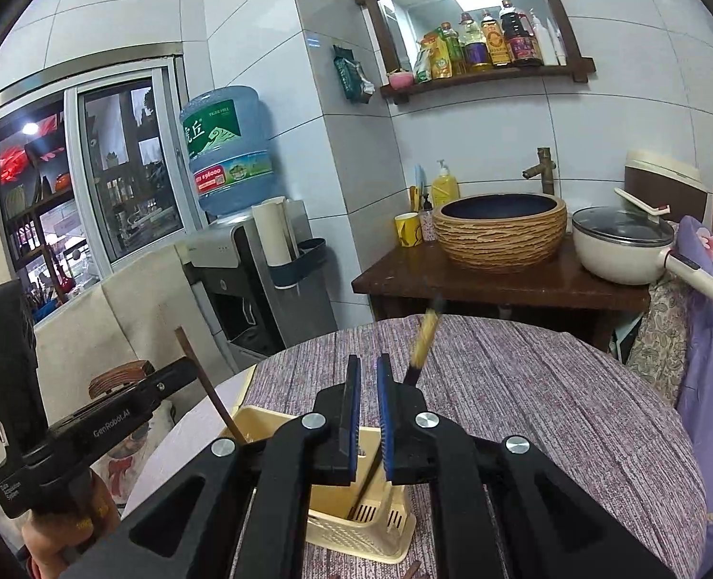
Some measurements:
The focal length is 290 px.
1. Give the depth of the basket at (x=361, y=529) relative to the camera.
12.0 cm
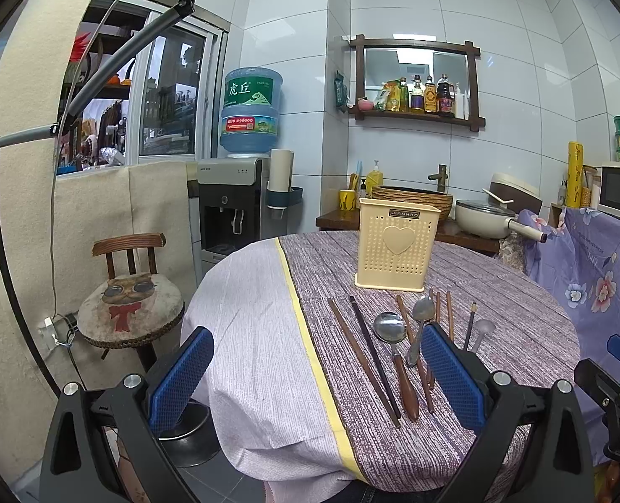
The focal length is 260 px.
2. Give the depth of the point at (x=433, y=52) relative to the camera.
100.6 cm
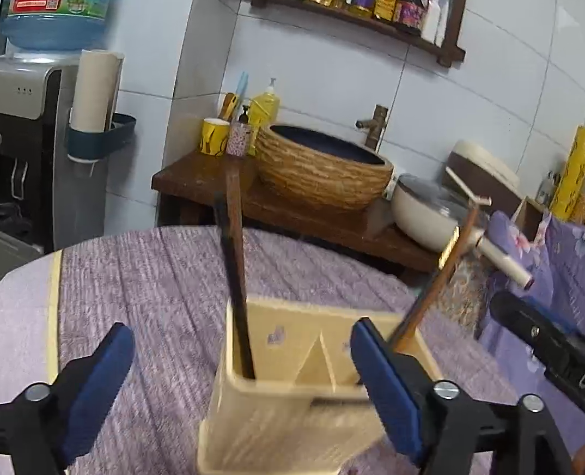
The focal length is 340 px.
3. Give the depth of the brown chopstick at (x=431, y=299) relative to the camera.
23.1 cm
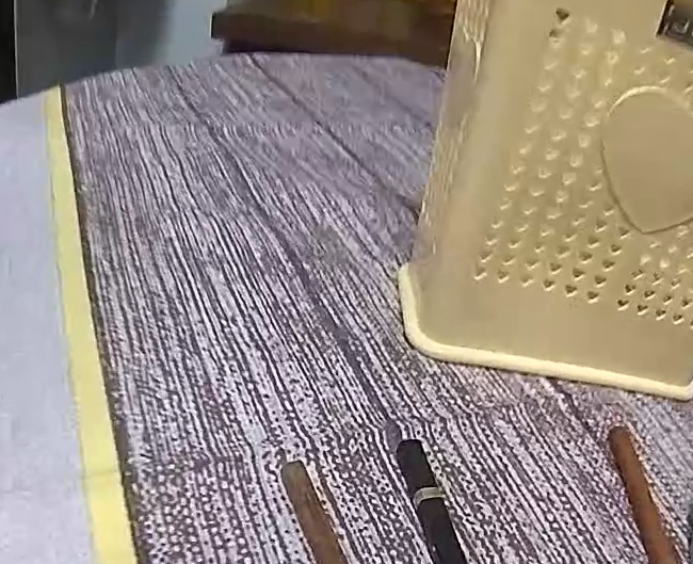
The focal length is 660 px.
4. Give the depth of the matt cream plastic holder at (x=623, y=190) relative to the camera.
19.7 cm
